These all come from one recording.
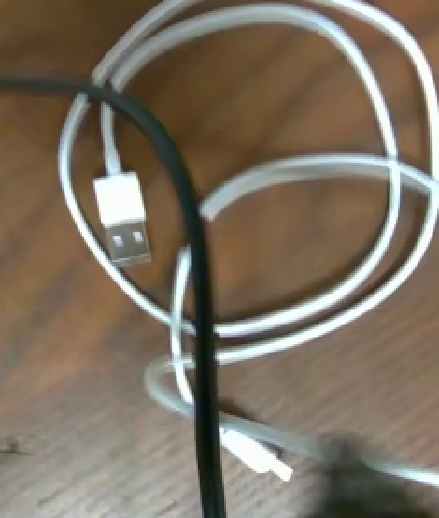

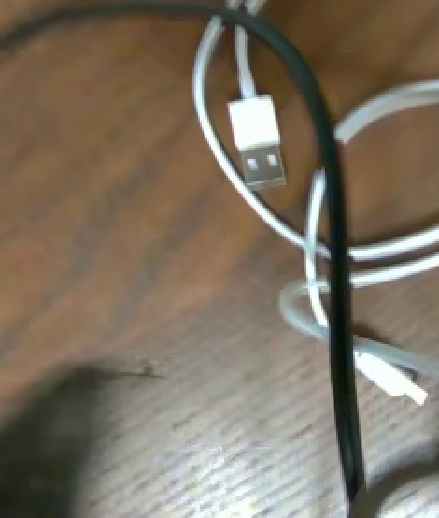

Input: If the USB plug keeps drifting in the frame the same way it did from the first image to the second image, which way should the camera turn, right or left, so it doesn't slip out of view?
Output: Right.
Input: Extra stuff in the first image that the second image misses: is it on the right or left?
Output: Right.
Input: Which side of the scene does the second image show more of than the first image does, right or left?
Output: Left.
